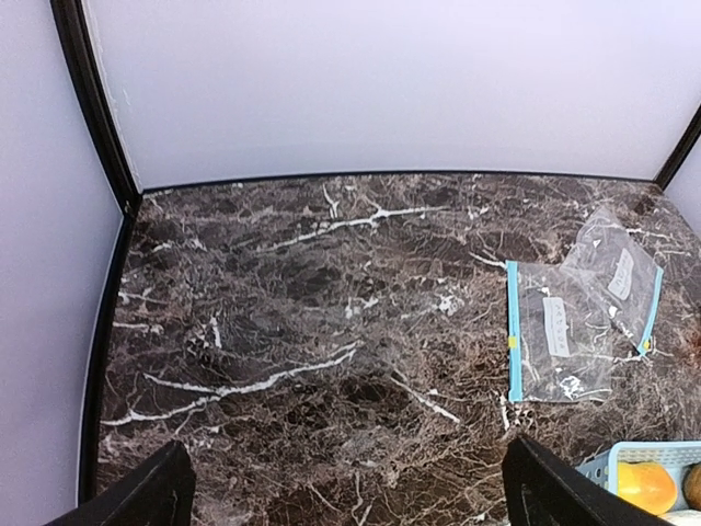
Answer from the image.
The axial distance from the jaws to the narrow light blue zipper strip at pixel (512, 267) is 14.5 inches.
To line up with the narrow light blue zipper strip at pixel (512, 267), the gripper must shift right.
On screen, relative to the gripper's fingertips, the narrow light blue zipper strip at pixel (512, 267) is higher.
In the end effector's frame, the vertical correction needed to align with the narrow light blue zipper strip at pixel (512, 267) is 4.3 inches down.
